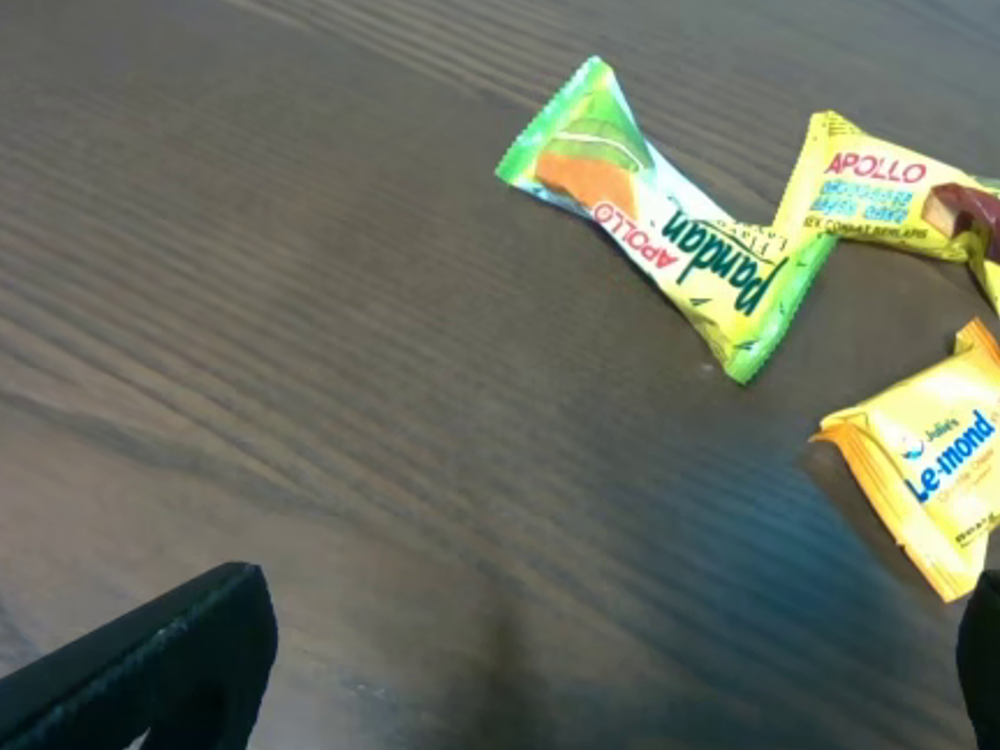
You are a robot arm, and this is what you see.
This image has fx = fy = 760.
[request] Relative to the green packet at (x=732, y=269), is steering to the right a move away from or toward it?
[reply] toward
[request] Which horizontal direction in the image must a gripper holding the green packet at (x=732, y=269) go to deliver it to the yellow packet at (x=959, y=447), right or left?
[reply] right
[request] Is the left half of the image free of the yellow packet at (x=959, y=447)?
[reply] yes
